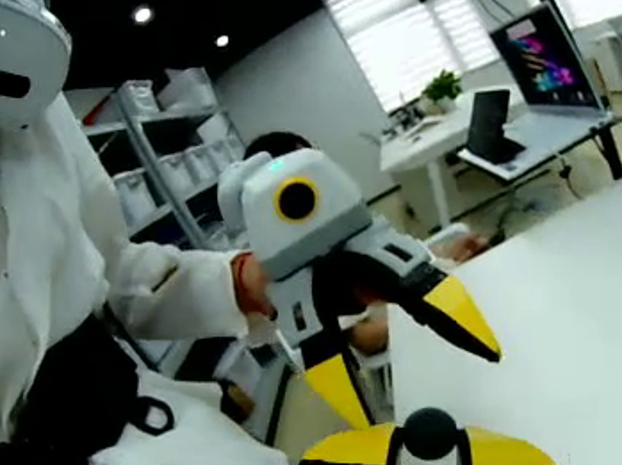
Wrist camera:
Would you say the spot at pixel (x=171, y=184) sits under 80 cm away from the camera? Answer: No
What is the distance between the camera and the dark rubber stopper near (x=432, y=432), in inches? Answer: ~4.1 in
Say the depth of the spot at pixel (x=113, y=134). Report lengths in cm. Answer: ~171.8 cm
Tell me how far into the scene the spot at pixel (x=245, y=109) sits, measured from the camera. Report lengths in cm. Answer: ~442.7 cm
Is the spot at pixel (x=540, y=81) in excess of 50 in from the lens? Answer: No
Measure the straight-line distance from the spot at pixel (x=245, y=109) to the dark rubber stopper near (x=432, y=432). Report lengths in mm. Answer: ~4675 mm
